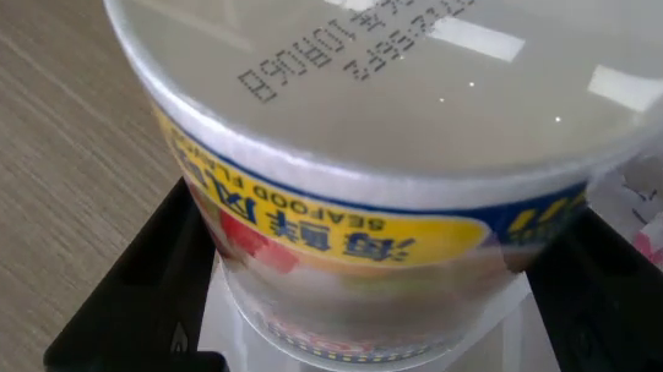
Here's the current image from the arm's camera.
The camera sees pixel column 228, row 307 at a depth of 0.201 m.
Pixel column 228, row 307 lies at a distance from pixel column 153, row 197 of about 0.071 m.
Pixel column 554, row 301 is at a depth of 0.092 m.
Of pixel column 162, row 151 and pixel column 521, row 308, the shallower in depth is pixel column 521, row 308.
Measured from the camera, pixel column 140, row 99 is 0.225 m away.
The distance between the lens and pixel column 217, row 301 is 0.202 m.
From the viewpoint of this photo, pixel column 153, row 197 is 0.212 m away.
distance from pixel column 162, row 151 to pixel column 217, row 301 is roughly 0.087 m
